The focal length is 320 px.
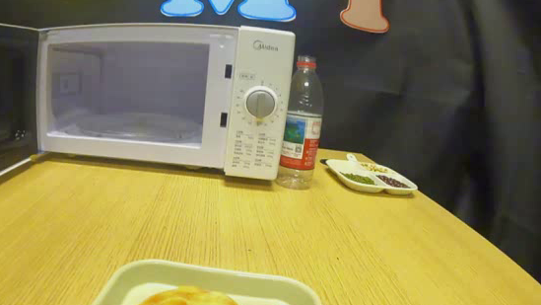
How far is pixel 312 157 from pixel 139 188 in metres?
0.254

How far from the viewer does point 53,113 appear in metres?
0.441

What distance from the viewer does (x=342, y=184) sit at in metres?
0.545

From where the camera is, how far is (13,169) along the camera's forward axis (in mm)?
363

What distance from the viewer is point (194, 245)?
0.920 ft

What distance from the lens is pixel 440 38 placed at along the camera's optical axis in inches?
31.80

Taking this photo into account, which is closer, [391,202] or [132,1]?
[391,202]

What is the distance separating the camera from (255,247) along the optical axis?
29.9 cm

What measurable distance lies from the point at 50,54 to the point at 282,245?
45.6cm

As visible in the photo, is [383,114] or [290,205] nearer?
[290,205]

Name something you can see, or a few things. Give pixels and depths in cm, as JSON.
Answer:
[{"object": "microwave", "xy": [167, 99], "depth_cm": 49.8}]

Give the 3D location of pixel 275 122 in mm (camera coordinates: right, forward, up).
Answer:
(8, 436, 46)

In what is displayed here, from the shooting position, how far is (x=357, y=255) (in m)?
0.313

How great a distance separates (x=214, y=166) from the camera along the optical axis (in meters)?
0.466

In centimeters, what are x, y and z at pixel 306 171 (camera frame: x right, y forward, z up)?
(5.6, 48.6, -3.1)

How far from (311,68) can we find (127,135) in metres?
0.312

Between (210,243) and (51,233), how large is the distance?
0.516ft

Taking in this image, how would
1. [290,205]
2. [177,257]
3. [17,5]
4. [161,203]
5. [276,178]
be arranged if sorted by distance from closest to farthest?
[177,257] → [161,203] → [290,205] → [276,178] → [17,5]
